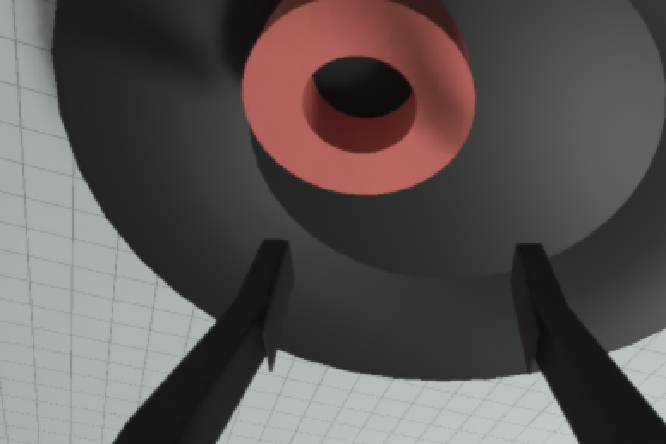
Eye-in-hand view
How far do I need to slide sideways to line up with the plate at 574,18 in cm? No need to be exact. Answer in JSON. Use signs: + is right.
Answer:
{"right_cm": 5}
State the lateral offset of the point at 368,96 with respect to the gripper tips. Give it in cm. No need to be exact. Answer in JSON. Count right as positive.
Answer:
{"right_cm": -1}
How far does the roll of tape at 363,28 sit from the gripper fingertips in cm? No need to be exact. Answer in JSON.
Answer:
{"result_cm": 6}
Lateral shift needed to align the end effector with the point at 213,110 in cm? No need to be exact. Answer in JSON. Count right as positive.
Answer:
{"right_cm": -6}
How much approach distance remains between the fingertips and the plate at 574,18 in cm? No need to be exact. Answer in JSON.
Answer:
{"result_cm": 5}
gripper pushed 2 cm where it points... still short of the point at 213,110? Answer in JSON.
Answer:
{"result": true}
